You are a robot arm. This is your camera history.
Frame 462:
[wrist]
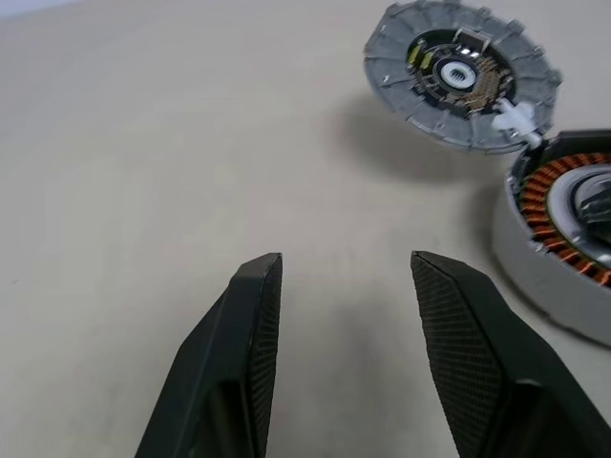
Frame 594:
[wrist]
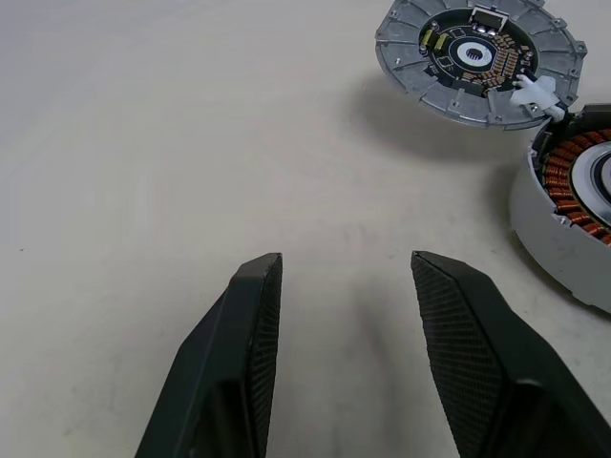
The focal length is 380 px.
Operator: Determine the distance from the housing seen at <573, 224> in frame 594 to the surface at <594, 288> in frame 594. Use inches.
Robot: 0.8
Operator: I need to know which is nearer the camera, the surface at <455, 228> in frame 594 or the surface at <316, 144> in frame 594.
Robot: surface at <455, 228> in frame 594
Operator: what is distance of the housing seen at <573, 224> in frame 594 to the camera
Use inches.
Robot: 4.4
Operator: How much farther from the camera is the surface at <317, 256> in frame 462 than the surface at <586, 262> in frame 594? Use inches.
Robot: 1.9
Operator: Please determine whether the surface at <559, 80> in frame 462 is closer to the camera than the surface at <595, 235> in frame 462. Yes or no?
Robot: no
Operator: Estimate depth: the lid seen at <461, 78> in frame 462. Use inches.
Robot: 6.6
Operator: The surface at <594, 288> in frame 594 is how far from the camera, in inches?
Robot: 4.4
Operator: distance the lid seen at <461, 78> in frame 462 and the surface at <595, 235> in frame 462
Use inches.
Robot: 3.4
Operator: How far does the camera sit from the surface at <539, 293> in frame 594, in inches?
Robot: 5.0
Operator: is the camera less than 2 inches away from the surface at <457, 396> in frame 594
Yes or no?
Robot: no
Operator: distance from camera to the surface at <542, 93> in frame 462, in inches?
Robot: 6.4
